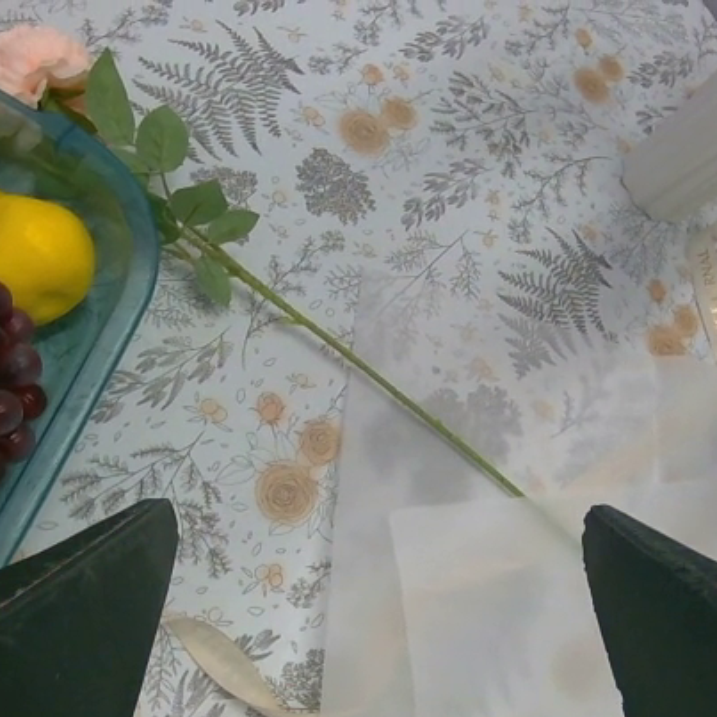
sideways offset the pink rose @ x=31, y=61 vs gripper
[A] 0.193 meters to the left [B] 0.193 meters to the right
A

Along the approach direction, how far is the pink rose @ x=31, y=61 past the fingertips?
[A] 0.119 meters [B] 0.073 meters [C] 0.315 meters [D] 0.193 meters
C

